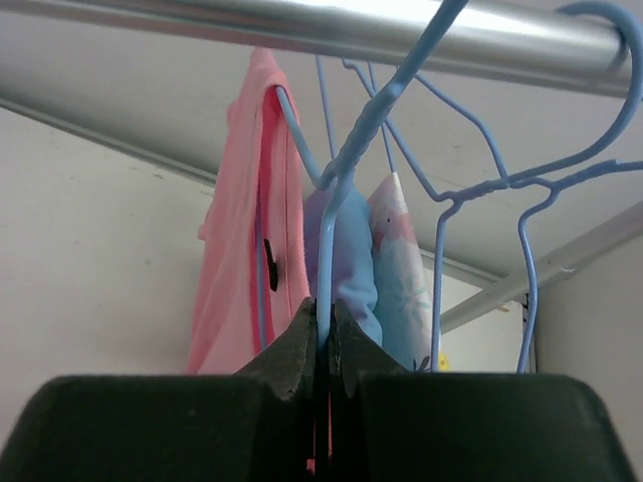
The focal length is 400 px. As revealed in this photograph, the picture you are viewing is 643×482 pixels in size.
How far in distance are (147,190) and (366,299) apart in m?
0.466

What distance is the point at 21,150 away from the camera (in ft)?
1.920

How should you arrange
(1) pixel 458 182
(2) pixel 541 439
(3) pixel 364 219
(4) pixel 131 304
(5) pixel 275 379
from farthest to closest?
(1) pixel 458 182
(4) pixel 131 304
(3) pixel 364 219
(5) pixel 275 379
(2) pixel 541 439

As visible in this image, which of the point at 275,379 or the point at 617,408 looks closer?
the point at 275,379

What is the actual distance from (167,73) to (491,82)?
43.3cm

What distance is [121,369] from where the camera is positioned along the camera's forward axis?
0.495 metres

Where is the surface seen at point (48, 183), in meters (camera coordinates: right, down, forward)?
(-0.408, -0.089, 0.575)

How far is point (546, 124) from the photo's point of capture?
0.494m

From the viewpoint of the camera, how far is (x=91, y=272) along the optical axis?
538 millimetres

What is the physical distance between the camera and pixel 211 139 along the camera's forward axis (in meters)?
0.639

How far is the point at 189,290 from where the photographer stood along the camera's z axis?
56.6 centimetres

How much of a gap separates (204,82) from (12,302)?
1.248 feet

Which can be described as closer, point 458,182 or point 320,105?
point 320,105

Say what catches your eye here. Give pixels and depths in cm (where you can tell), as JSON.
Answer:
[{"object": "light-blue wire hanger", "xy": [327, 271]}, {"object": "light-blue garment", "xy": [348, 251], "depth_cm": 30.2}]

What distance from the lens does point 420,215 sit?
698mm

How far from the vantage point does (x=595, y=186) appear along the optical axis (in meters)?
0.554

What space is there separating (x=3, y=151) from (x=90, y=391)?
0.724 meters

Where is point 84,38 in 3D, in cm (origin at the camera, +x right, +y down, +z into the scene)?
(-32.8, -27.9, 53.0)
